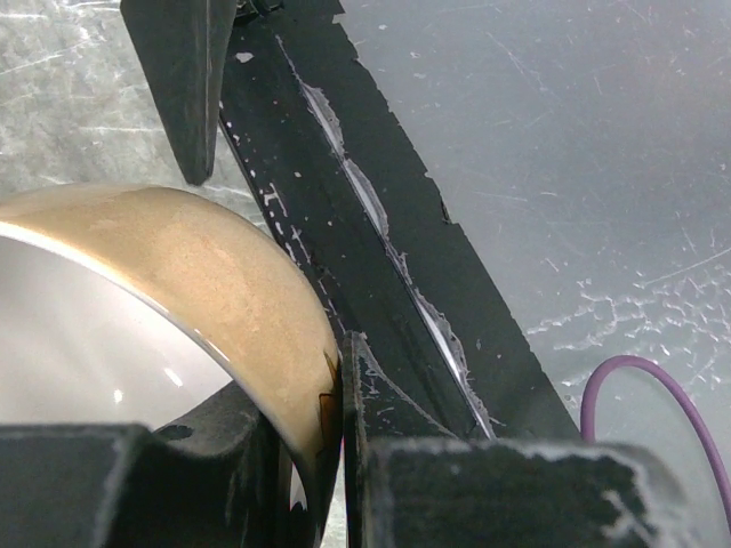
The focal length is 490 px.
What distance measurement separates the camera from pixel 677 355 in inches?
13.82

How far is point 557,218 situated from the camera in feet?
1.20

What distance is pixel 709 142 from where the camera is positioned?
417mm

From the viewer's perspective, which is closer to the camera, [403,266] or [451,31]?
[403,266]

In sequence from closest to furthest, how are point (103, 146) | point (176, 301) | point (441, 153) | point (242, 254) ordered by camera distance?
point (176, 301), point (242, 254), point (103, 146), point (441, 153)

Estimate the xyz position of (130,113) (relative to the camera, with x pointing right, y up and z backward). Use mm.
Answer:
(-159, 109, -326)

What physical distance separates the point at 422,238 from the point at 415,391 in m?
0.10

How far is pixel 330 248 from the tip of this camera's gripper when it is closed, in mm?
180

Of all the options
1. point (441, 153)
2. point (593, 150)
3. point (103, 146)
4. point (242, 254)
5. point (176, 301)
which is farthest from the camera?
point (593, 150)

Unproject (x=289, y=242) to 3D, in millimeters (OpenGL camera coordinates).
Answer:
(-50, 21, -321)

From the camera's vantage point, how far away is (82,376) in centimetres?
14.2

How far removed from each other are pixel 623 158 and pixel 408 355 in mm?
239

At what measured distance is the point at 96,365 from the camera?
144mm

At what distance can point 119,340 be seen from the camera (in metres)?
0.14

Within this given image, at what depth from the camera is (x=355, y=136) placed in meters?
0.35

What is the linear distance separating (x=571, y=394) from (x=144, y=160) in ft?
1.05

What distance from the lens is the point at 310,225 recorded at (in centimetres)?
32.7

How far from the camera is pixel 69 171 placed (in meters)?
0.31

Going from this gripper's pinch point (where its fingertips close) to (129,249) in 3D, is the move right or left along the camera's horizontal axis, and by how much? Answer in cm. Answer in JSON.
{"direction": "left", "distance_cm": 2.8}

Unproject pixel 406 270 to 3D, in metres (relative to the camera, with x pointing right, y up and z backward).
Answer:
(0.026, 0.003, -0.326)

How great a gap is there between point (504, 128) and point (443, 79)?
0.196ft

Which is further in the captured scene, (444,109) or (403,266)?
(444,109)

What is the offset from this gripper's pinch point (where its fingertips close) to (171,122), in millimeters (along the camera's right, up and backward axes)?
(-55, 71, -19)

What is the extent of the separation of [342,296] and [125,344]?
0.18 m

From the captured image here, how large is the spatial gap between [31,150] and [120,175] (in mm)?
58

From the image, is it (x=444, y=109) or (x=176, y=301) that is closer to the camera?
(x=176, y=301)

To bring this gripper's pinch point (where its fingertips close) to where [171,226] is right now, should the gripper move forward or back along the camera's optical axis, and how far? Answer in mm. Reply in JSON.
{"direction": "back", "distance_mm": 54}
